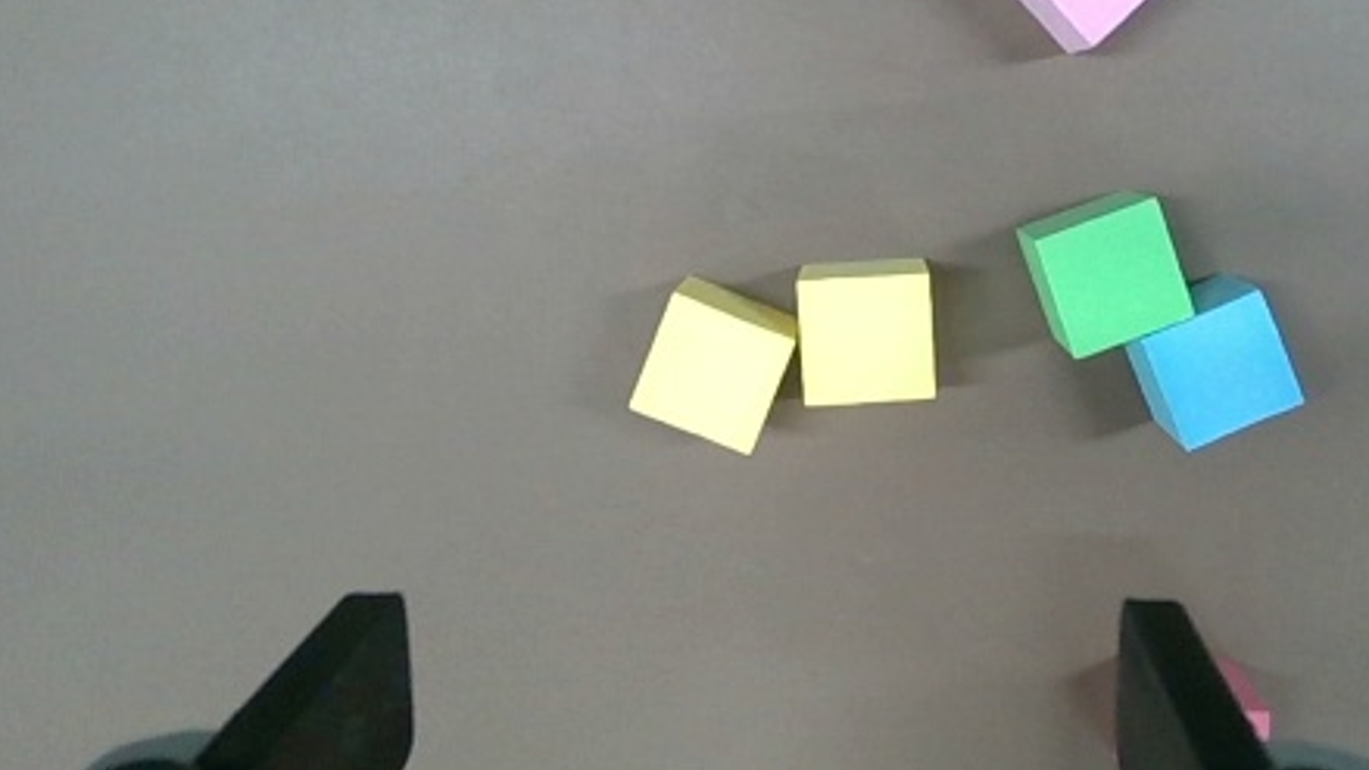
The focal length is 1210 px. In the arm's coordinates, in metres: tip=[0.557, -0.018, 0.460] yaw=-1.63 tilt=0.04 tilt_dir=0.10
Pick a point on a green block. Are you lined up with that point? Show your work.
Green block: at (1111, 285)
Where the gripper would land: (825, 312)
Error right in the picture ≈ 0.135 m
Error up in the picture ≈ 0.011 m
Picture right, in the arm's axes = (cos(yaw), sin(yaw)) = (cos(-1.63), sin(-1.63)) = (-0.059, -0.998)
Picture up, in the arm's axes = (-sin(yaw), cos(yaw)) = (0.998, -0.059)
Move = error right * picture right + error up * picture up = 0.135 * (-0.059, -0.998) + 0.011 * (0.998, -0.059) = (0.003, -0.135) m
Target = tip + move = (0.557, -0.018) + (0.003, -0.135) = (0.560, -0.153) m
Length of the move = sqrt(0.003^2 + (-0.135)^2) = 0.135 m
Lined up (within 0.02 m)? 0.135 >= 0.02, so no
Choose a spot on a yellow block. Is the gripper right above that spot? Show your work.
Yellow block: at (862, 310)
Where the gripper would land: (825, 312)
Error right in the picture ≈ 0.018 m
Error up in the picture ≈ 0.001 m
Picture right, in the arm's axes = (cos(yaw), sin(yaw)) = (cos(-1.63), sin(-1.63)) = (-0.059, -0.998)
Picture up, in the arm's axes = (-sin(yaw), cos(yaw)) = (0.998, -0.059)
Move = error right * picture right + error up * picture up = 0.018 * (-0.059, -0.998) + 0.001 * (0.998, -0.059) = (0.000, -0.018) m
Target = tip + move = (0.557, -0.018) + (0.000, -0.018) = (0.557, -0.036) m
Length of the move = sqrt(0.000^2 + (-0.018)^2) = 0.018 m
Lined up (within 0.02 m)? 0.018 < 0.02, so yes
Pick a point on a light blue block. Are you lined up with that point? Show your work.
Light blue block: at (1214, 372)
Where the gripper would land: (825, 312)
Error right in the picture ≈ 0.184 m
Error up in the picture ≈ -0.032 m
Picture right, in the arm's axes = (cos(yaw), sin(yaw)) = (cos(-1.63), sin(-1.63)) = (-0.059, -0.998)
Picture up, in the arm's axes = (-sin(yaw), cos(yaw)) = (0.998, -0.059)
Move = error right * picture right + error up * picture up = 0.184 * (-0.059, -0.998) + (-0.032) * (0.998, -0.059) = (-0.043, -0.182) m
Target = tip + move = (0.557, -0.018) + (-0.043, -0.182) = (0.514, -0.200) m
Length of the move = sqrt((-0.043)^2 + (-0.182)^2) = 0.187 m
Lined up (within 0.02 m)? 0.187 >= 0.02, so no
